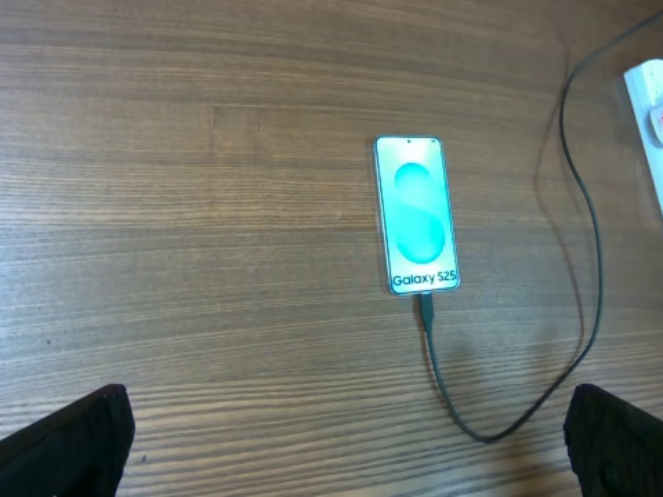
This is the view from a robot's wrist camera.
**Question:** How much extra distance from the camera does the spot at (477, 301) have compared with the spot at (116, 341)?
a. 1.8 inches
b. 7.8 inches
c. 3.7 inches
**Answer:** c.

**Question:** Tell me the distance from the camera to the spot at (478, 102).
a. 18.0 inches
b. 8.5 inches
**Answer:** a.

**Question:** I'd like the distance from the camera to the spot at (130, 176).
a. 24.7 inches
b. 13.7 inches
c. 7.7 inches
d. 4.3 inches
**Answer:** b.

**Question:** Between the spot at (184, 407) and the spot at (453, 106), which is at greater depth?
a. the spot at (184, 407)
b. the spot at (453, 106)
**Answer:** b.

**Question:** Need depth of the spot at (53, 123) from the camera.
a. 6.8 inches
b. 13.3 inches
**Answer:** b.

